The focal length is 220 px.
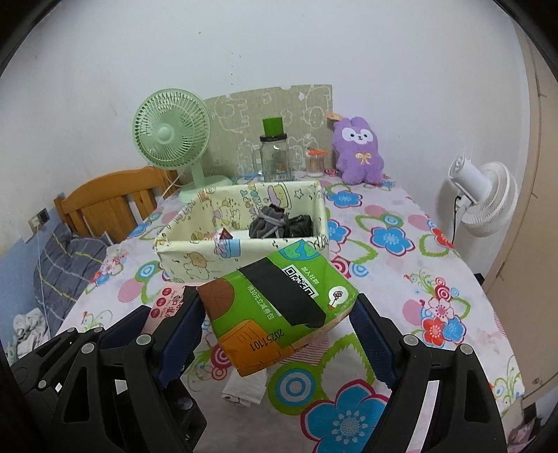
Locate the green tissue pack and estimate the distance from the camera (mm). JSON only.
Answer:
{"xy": [279, 310], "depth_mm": 94}

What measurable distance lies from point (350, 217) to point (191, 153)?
39.8 cm

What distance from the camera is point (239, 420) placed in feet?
0.467

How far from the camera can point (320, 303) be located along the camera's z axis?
9.9 cm

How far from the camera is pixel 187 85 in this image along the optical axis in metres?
0.522

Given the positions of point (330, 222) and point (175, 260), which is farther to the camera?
point (330, 222)

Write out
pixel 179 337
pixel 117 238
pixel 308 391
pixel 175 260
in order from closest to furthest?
pixel 179 337 → pixel 308 391 → pixel 175 260 → pixel 117 238

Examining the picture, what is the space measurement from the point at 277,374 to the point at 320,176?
544mm

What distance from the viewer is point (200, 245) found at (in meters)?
0.207

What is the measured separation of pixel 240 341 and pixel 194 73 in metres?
0.751

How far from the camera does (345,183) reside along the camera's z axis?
0.546 metres

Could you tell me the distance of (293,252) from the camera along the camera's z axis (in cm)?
12.5

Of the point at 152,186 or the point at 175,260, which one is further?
the point at 152,186

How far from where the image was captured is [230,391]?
151 mm

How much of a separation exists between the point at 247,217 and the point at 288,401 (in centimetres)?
27.4

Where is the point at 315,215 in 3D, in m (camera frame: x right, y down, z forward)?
(0.051, -0.032, 0.287)

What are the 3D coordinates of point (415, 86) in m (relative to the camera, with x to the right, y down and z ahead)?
(0.457, -0.502, 0.463)

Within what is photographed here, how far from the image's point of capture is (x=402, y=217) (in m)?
0.383
